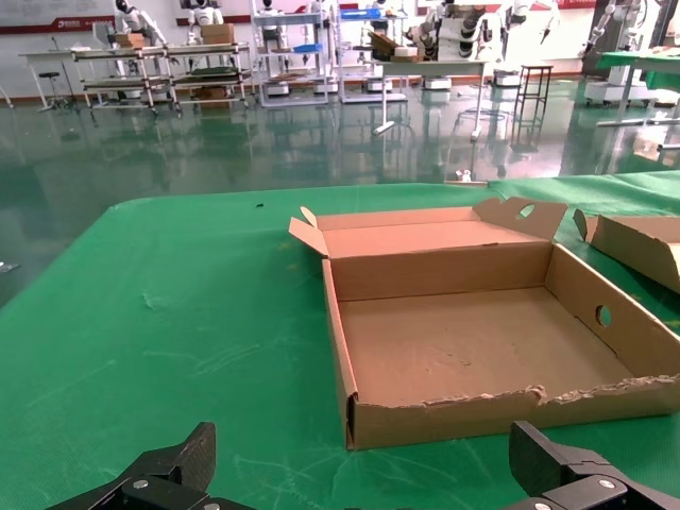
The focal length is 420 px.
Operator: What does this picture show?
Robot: An open, empty brown box sits on a green-covered table in front of two black grippers, with robots, shelves and tables in the room behind.
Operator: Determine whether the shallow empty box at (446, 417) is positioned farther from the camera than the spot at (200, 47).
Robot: nope
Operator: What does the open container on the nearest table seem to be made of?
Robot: It seems to be made of cardboard.
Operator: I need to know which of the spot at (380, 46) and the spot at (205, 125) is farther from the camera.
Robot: spot at (205, 125)
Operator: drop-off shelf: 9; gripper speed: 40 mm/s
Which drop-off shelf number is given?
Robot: The drop-off shelf is number 9.
